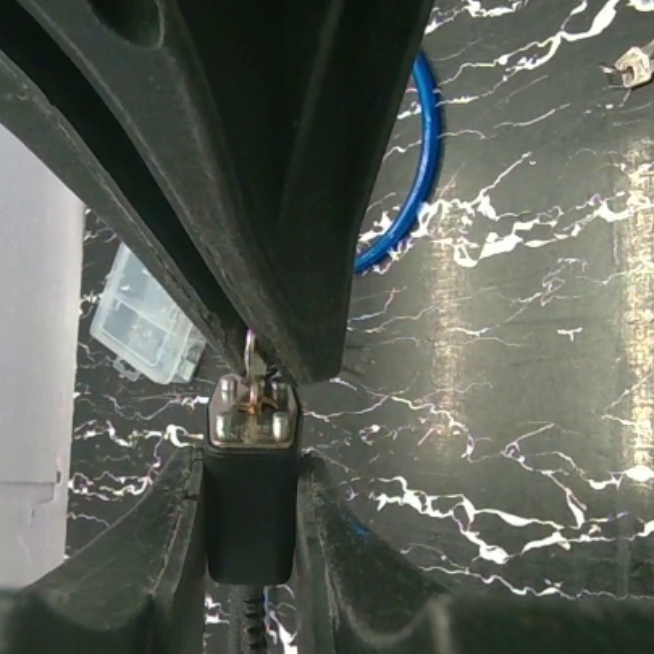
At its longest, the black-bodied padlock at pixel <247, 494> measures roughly 3.7 centimetres.
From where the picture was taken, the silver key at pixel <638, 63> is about 45.2 centimetres away.
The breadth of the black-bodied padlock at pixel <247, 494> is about 1.7 centimetres.
